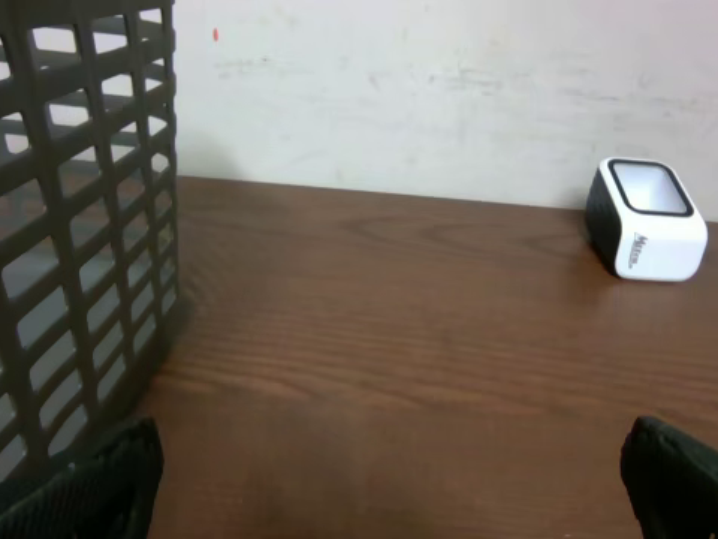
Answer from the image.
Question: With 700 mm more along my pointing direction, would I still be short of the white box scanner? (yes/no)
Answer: no

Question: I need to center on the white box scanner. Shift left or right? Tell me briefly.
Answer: The white box scanner? right.

